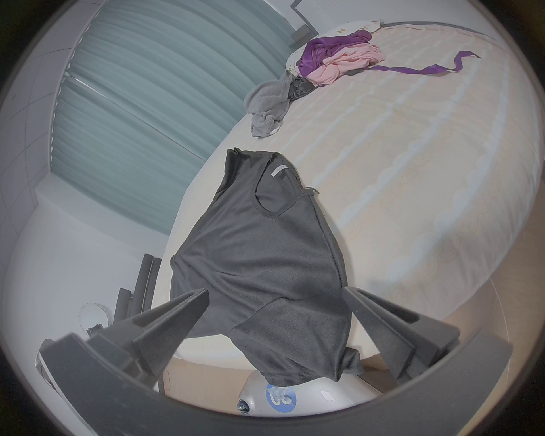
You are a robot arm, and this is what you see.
Operator: How far away does the spot at pixel [235, 316] sit from the point where this was shot? Report lengths in cm. A rough figure will do. Reply in plain English.
Robot: From where the picture was taken, the spot at pixel [235, 316] is about 19 cm away.
Operator: whats closer to the camera the spot at pixel [306, 102] or the spot at pixel [397, 146]
Reply in plain English.
Robot: From the camera's viewpoint, the closer of the spot at pixel [306, 102] and the spot at pixel [397, 146] is the spot at pixel [397, 146].
Operator: I'd like the distance from the camera to the spot at pixel [218, 311]. Report lengths in cm. A rough figure will do. Reply in plain English.
Robot: The estimated depth of the spot at pixel [218, 311] from the camera is 22 cm.
Operator: From the camera's point of view, is the spot at pixel [185, 150] more than 200 cm away? Reply YES or NO.
Robot: NO.
